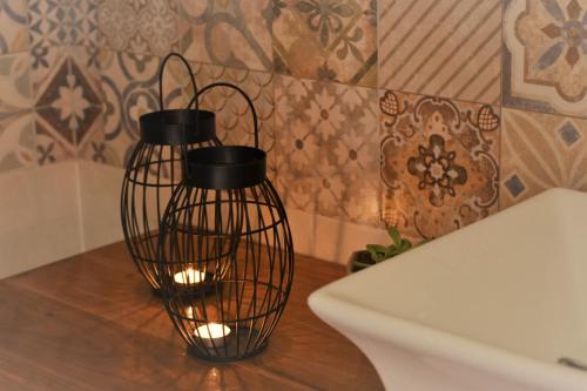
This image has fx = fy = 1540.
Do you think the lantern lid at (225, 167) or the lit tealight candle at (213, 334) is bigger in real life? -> The lantern lid.
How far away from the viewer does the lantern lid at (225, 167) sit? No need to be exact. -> Approximately 1.6 m.
